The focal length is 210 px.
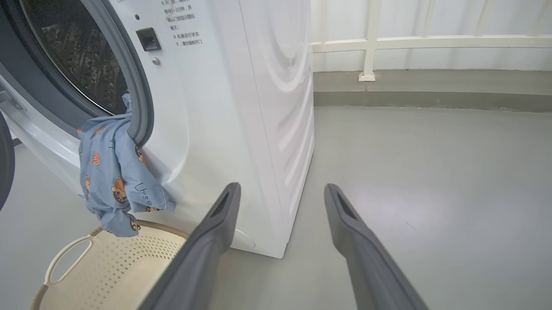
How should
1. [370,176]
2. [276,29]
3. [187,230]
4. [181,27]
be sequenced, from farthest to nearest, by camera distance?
[370,176], [187,230], [276,29], [181,27]

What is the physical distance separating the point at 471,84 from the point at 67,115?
4.162 feet

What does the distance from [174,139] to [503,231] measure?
69.7 centimetres

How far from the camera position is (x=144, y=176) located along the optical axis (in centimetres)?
33.9

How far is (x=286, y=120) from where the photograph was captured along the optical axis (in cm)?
38.6

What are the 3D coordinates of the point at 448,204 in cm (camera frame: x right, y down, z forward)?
(43.2, 13.0, 51.2)

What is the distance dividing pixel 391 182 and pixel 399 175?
4.0cm

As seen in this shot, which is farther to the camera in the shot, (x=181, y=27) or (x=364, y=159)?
(x=364, y=159)

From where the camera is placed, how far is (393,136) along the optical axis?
2.447 ft

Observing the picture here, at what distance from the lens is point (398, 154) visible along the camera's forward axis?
673mm

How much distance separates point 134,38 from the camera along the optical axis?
0.224 m

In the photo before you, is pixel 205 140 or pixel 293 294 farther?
pixel 293 294

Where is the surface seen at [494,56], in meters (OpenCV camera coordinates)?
(0.932, -0.412, 0.841)

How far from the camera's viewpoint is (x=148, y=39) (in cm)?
21.9

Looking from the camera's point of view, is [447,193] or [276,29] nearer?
[276,29]

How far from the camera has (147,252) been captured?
1.649 feet

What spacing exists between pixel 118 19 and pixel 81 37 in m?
0.397

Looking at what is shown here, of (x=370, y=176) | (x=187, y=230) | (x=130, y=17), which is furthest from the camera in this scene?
(x=370, y=176)

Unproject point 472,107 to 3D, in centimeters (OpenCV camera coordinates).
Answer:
(77.0, -17.8, 79.4)

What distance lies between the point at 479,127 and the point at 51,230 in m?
1.503

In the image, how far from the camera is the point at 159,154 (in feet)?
1.145

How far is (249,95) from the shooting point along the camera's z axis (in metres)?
0.241

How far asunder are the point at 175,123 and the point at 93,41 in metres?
0.445
